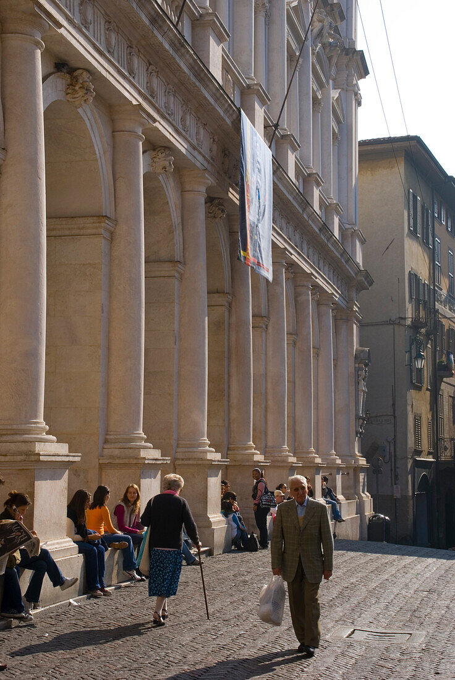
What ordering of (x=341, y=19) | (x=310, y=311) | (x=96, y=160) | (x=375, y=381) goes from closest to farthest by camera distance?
(x=96, y=160)
(x=310, y=311)
(x=341, y=19)
(x=375, y=381)

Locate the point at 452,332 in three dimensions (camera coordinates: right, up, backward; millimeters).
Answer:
(12318, 389, -53781)

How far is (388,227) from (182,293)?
28281 millimetres

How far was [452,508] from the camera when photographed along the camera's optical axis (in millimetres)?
50312

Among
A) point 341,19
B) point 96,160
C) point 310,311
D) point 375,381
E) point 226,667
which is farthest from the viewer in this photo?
point 375,381

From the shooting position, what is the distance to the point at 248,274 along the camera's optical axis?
816 inches

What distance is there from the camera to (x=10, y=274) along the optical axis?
1055 cm

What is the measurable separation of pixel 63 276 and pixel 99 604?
546 cm

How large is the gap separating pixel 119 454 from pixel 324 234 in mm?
16369

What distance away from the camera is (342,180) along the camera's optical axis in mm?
36031

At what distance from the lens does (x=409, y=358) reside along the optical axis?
43406mm

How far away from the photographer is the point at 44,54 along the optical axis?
1216 cm

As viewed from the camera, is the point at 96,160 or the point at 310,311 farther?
the point at 310,311

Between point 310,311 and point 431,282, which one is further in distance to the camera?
point 431,282

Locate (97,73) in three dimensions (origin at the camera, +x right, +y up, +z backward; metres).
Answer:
(-1.73, 3.53, -13.05)

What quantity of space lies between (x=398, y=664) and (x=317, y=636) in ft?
2.33

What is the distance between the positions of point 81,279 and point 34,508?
486 centimetres

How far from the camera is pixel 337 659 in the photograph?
311 inches

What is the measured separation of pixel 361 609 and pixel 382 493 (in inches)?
1256

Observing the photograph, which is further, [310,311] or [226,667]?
[310,311]

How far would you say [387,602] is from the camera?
464 inches

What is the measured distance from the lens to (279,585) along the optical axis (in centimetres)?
830

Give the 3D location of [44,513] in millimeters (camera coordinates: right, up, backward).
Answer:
(-1906, -1809, -10266)
